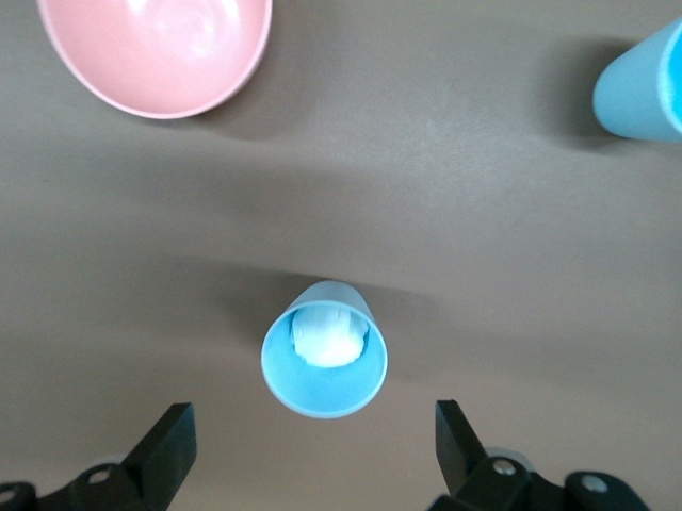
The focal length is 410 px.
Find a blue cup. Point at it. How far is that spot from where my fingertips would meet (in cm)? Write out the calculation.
Where the fingertips would meet: at (316, 407), depth ≈ 16.4 cm
Blue cup: at (321, 393), depth ≈ 27.2 cm
Forward = object depth - fingertip depth = 27.2 - 16.4 = 10.8 cm
Right of the fingertips ≈ -0.4 cm
Down from the fingertips ≈ 3.0 cm
Straight-line distance = sqrt(forward^2 + right^2 + down^2) = sqrt(10.8^2 + (-0.4)^2 + 3.0^2) = 11.2 cm
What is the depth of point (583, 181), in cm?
29.2
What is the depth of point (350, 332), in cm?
29.3
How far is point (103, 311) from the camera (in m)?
0.331
